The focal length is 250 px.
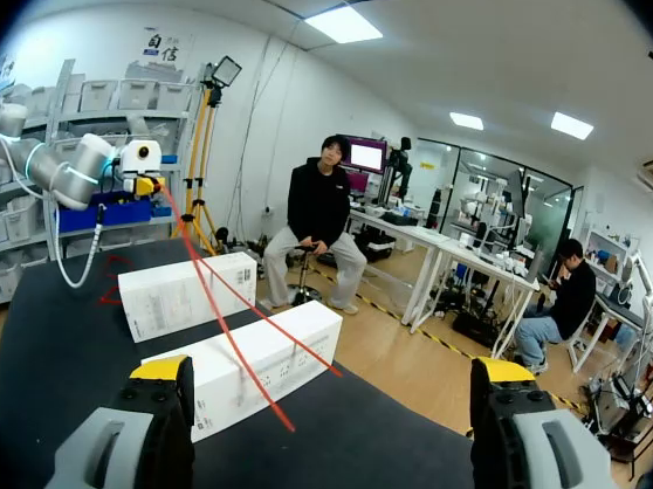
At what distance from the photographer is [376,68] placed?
276.9cm

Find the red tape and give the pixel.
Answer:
(221, 318)

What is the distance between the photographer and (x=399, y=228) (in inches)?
71.81

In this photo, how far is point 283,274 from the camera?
167.1 centimetres

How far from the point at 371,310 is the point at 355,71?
3.325 metres

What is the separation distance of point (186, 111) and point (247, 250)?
1.392 m

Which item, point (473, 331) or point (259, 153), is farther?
point (259, 153)

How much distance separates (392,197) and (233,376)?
3456 mm

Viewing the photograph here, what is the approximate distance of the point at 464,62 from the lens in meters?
1.835

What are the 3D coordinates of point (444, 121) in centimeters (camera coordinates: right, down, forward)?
(236.2, -254.3, 416.5)

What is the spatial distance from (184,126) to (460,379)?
294.4 cm

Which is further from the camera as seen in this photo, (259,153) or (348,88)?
(348,88)

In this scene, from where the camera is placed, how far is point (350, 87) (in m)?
3.329

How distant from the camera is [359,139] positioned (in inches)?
92.75

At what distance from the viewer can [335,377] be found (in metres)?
0.367

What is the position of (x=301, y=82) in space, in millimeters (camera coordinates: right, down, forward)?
(-338, -2108, 2701)

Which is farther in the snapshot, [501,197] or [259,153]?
[259,153]

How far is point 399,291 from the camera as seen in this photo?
246.5 cm
